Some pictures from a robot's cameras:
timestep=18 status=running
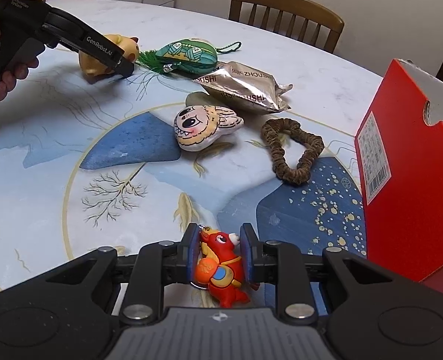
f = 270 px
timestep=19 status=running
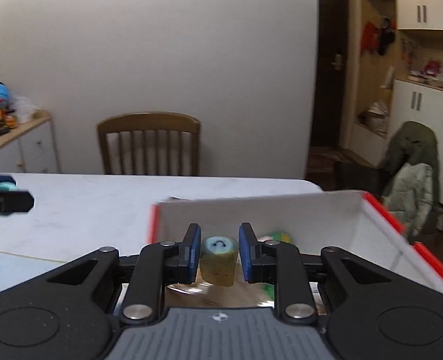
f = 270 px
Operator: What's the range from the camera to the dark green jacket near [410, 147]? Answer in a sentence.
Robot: The dark green jacket near [410, 147] has a depth from the camera of 1137 mm.
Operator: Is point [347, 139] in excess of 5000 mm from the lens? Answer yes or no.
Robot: no
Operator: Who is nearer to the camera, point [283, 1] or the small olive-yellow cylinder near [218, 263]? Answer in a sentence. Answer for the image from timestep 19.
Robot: In the comparison between point [283, 1] and the small olive-yellow cylinder near [218, 263], the closer to the camera is the small olive-yellow cylinder near [218, 263].
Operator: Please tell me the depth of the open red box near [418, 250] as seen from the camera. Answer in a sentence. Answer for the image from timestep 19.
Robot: The open red box near [418, 250] has a depth from the camera of 228 mm.
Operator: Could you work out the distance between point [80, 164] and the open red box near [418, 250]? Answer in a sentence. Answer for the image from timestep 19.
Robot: The distance separating point [80, 164] and the open red box near [418, 250] is roughly 1380 mm.
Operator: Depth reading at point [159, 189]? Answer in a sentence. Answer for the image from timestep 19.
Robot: The depth of point [159, 189] is 561 mm.
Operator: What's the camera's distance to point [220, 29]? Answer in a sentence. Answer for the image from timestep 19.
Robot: The estimated depth of point [220, 29] from the camera is 1066 mm.
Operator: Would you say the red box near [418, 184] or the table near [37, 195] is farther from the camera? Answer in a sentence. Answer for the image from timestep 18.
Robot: In terms of distance to the camera, between the red box near [418, 184] and the table near [37, 195] the larger belongs to the table.
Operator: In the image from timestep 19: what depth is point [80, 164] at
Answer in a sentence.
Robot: In camera coordinates, point [80, 164] has a depth of 1254 mm.
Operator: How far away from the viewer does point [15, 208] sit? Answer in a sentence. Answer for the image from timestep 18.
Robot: The depth of point [15, 208] is 161 mm.
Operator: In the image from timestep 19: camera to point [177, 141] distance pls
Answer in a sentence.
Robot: The distance between the lens and point [177, 141] is 1180 mm.
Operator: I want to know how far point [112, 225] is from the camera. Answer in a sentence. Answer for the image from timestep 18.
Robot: Relative to the camera, point [112, 225] sits at a depth of 173 mm.
